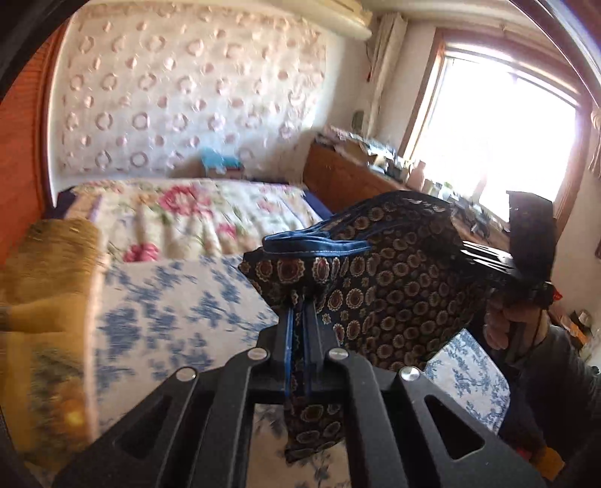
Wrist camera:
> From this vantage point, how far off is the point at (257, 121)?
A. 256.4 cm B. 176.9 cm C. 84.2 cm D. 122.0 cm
B
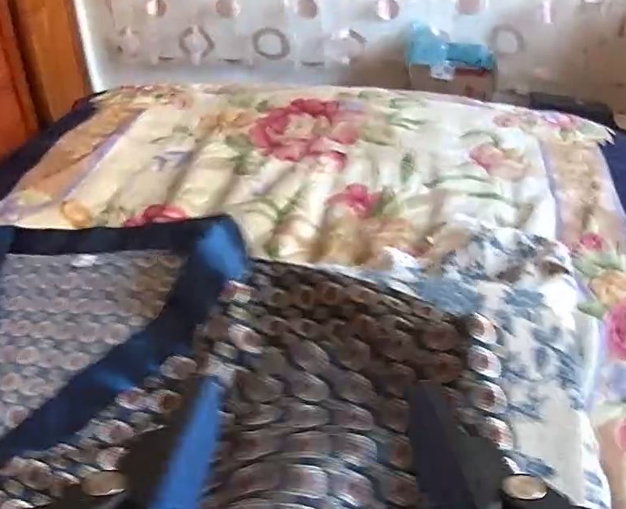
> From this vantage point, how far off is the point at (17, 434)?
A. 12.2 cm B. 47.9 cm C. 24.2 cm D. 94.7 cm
C
